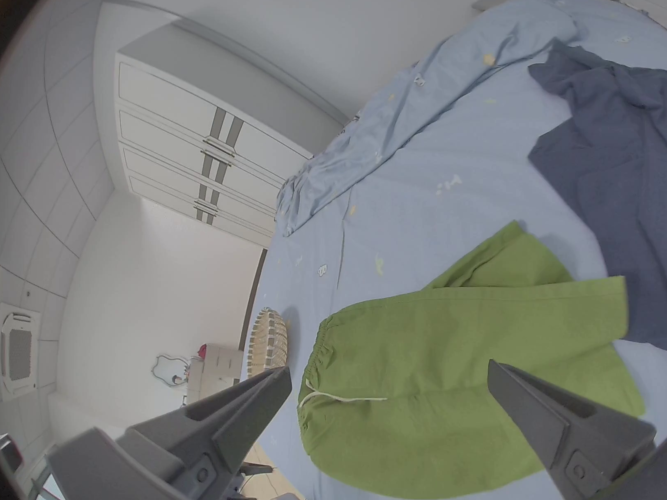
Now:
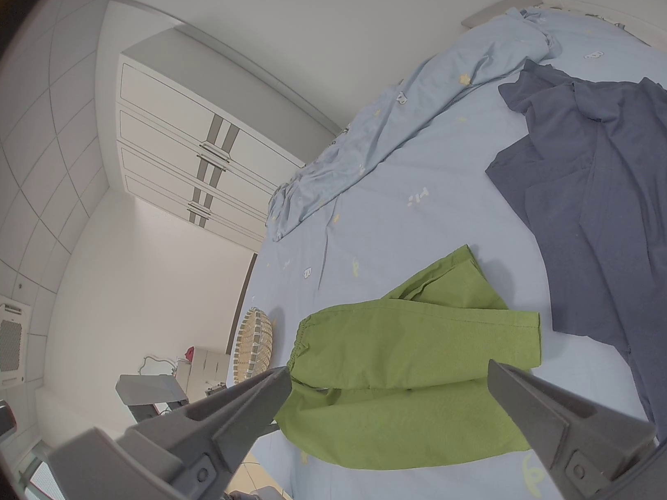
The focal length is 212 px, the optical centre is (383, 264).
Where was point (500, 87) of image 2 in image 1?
[530, 68]
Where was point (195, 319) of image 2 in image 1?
[206, 317]
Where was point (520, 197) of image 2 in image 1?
[572, 186]
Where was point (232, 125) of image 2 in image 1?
[235, 118]
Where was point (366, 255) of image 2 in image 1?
[390, 251]
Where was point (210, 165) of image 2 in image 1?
[214, 160]
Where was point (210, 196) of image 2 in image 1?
[216, 192]
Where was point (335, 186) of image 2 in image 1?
[349, 177]
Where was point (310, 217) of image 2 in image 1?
[323, 210]
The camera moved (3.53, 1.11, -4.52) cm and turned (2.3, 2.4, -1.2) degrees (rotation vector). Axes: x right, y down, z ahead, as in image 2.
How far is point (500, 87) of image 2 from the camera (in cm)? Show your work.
Same point in image 1: (530, 68)
Lens distortion: too large to triangulate
Depth: about 34.2 cm
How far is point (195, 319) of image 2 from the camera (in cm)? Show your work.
Same point in image 1: (206, 317)
Lens distortion: too large to triangulate
Depth: about 236.9 cm
